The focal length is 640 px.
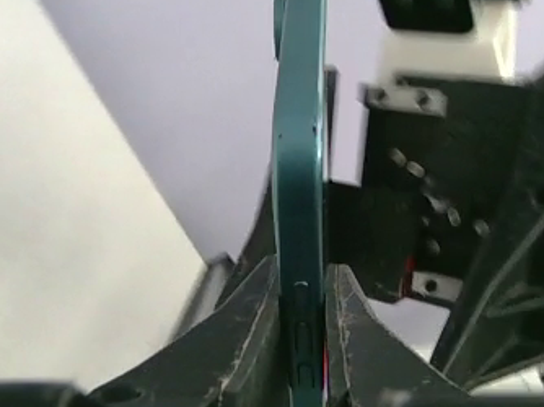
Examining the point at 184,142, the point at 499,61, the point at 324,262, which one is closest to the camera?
the point at 324,262

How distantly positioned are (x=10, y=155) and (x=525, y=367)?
44.2cm

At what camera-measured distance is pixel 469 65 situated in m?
0.271

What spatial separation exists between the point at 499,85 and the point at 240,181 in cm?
57.8

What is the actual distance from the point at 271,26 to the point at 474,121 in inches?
20.17

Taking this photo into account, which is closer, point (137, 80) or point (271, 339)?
point (271, 339)

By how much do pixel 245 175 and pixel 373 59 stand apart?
21.2 cm

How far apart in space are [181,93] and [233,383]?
0.709 meters

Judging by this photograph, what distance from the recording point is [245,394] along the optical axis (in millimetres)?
83

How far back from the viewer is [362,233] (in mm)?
284

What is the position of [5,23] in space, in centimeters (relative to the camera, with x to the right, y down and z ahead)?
(-24.4, -16.6, 61.1)

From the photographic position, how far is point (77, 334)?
20.27 inches

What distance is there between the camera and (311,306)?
125mm

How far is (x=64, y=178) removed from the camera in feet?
1.938

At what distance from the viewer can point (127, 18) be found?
73.5 centimetres

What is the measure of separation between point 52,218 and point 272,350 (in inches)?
18.64

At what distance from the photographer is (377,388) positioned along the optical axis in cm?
7.7

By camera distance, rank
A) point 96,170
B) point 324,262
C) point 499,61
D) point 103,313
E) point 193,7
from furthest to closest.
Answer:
point 193,7 > point 96,170 > point 103,313 > point 499,61 > point 324,262

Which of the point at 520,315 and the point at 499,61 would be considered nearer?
the point at 520,315

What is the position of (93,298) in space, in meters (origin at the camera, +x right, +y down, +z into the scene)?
(-0.149, 0.080, 0.554)

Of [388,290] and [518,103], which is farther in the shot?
[388,290]

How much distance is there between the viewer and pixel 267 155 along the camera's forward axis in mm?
793

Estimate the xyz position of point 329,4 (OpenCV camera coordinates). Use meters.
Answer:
(0.066, -0.224, 0.716)
